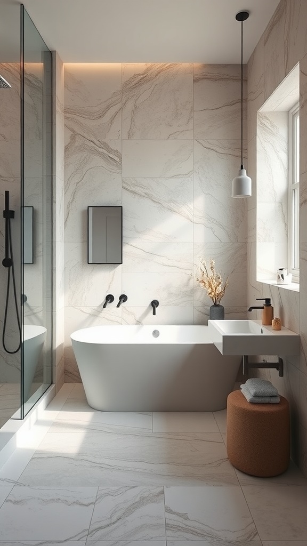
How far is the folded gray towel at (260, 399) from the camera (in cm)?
262.5
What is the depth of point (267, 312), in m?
3.143
